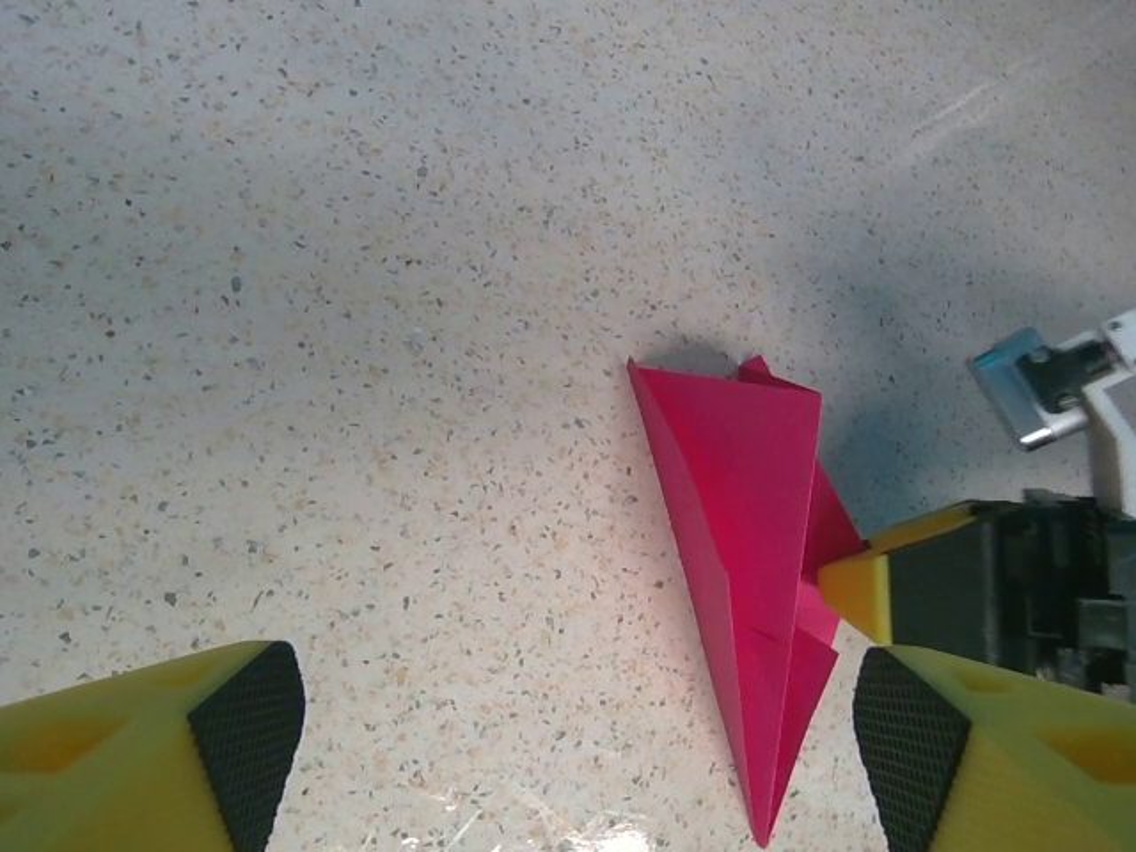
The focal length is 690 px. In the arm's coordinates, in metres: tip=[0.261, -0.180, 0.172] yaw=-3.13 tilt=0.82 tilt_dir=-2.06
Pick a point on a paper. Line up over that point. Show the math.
Paper: at (758, 519)
Where the gripper would land: (362, 617)
Offset right in the picture ~ 0.131 m
Offset up in the picture ~ 0.035 m
Picture right, in the arm's axes = (cos(yaw), sin(yaw)) = (cos(-3.13), sin(-3.13)) = (-1.000, -0.012)
Picture up, in the arm's axes = (-sin(yaw), cos(yaw)) = (0.012, -1.000)
Move = offset right * picture right + offset up * picture up = 0.131 * (-1.000, -0.012) + 0.035 * (0.012, -1.000) = (-0.131, -0.037) m
New position = tip + move = (0.261, -0.180) + (-0.131, -0.037) = (0.130, -0.217) m
Length of the move = sqrt((-0.131)**2 + (-0.037)**2) = 0.136 m
Already lined up (within 0.02 m)? 0.136 >= 0.02, so no
